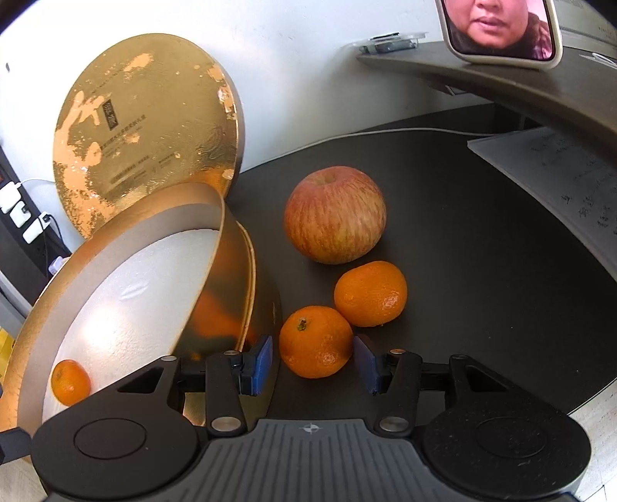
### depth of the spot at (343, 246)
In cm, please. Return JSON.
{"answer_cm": 20.2}

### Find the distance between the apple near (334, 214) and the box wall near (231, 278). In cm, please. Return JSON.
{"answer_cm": 8.3}

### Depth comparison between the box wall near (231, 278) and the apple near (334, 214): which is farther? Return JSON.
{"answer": "apple"}

